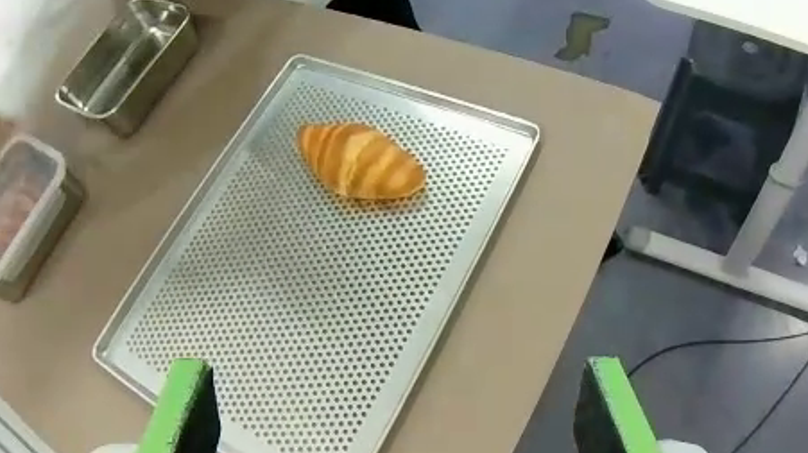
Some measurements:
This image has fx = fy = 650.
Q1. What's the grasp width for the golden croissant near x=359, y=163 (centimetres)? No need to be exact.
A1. 8

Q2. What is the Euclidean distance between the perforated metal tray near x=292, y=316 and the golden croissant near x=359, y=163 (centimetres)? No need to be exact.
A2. 15

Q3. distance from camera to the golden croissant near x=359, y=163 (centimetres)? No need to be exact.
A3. 60

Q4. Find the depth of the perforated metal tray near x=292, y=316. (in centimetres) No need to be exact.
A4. 58

